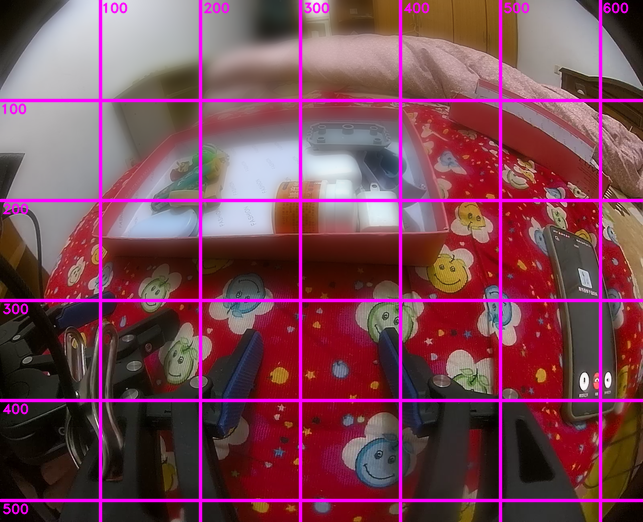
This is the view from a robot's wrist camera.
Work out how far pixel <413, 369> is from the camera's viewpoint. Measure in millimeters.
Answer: 82
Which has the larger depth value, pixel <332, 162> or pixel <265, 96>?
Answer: pixel <265, 96>
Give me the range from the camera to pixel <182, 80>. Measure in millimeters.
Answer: 1025
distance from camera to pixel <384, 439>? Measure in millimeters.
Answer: 94
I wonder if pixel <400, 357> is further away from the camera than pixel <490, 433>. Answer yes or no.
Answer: Yes
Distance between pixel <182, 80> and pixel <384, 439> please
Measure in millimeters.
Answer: 1817
